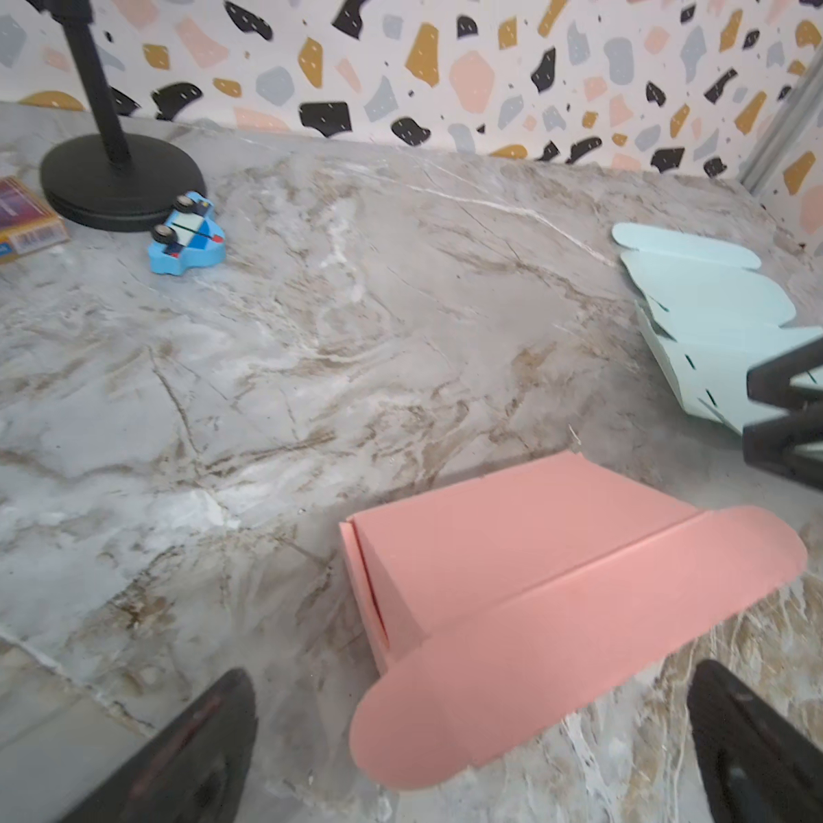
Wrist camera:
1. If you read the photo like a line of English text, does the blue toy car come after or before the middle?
before
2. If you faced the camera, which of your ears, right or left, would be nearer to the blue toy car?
right
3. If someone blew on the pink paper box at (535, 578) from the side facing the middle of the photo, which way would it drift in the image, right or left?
right
